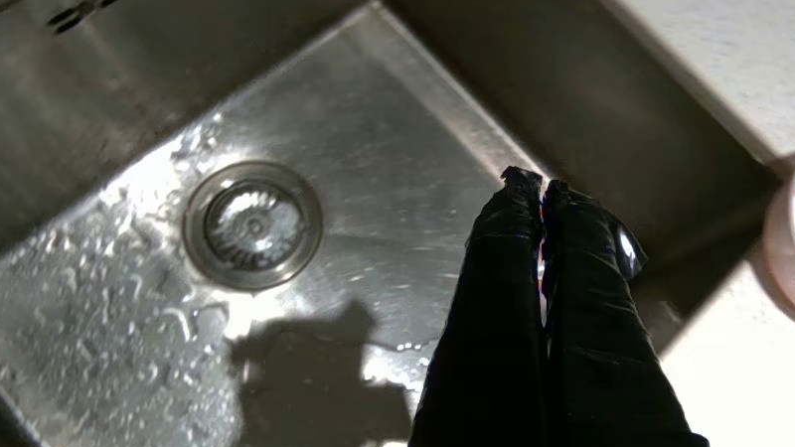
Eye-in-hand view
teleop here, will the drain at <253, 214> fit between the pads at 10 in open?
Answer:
yes
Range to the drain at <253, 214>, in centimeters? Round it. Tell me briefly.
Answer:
Relative to the camera, the drain at <253, 214> sits at a depth of 55 cm.
